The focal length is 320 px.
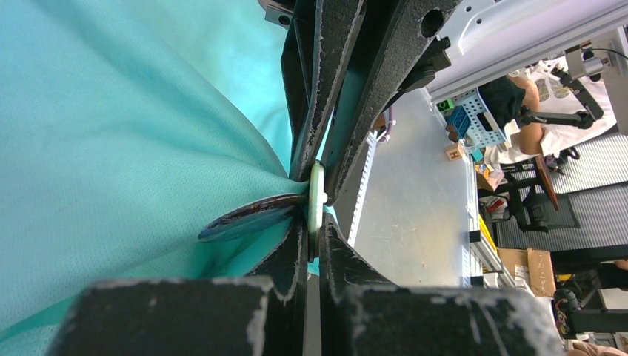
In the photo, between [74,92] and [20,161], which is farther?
[74,92]

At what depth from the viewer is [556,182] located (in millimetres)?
3830

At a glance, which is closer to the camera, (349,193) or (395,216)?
(349,193)

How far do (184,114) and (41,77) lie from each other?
0.08m

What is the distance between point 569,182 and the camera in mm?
3755

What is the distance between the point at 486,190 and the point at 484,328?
3.59 meters

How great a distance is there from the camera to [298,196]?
0.422 feet

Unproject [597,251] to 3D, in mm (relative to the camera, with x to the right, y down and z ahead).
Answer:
(2877, 744, 3277)

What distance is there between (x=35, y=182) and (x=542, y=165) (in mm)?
3556

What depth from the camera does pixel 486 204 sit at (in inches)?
151.46

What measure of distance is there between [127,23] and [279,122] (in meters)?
0.15

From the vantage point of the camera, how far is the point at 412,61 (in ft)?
0.39

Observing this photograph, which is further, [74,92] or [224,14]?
[224,14]

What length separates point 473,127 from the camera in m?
0.89

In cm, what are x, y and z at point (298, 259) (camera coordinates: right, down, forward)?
(-0.6, 2.3, 9.1)

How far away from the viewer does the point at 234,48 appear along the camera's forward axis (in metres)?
0.32

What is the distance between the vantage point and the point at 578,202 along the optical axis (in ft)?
11.73

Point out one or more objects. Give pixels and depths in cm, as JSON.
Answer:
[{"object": "brooch", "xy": [316, 194], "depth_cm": 12.2}]
